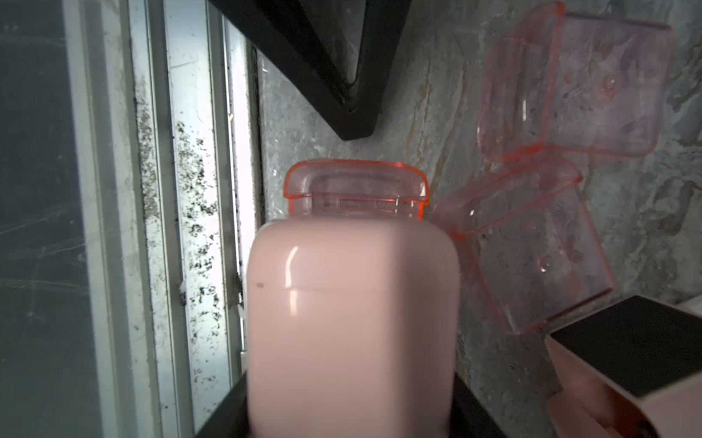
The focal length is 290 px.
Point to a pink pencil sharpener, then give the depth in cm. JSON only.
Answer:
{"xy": [352, 299], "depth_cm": 5.9}

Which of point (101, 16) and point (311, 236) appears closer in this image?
point (311, 236)

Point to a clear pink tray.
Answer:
[354,188]

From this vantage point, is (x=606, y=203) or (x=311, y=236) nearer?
(x=311, y=236)

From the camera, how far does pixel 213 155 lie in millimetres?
139

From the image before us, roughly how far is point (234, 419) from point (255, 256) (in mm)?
34

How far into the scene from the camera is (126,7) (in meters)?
0.133

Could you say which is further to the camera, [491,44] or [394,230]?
[491,44]

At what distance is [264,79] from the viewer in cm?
13.6

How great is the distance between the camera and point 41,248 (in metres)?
0.141

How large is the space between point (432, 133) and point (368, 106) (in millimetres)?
40

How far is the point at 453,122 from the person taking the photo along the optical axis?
5.39 inches

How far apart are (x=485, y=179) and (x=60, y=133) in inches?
8.11

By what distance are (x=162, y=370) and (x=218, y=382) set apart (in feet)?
0.096

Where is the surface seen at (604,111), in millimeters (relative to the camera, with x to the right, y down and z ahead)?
(121, -48, 136)

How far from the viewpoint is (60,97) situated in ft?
0.444

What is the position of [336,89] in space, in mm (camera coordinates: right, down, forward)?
(-6, -48, 114)

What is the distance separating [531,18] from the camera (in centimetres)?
13.3

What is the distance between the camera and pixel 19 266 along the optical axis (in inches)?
5.57
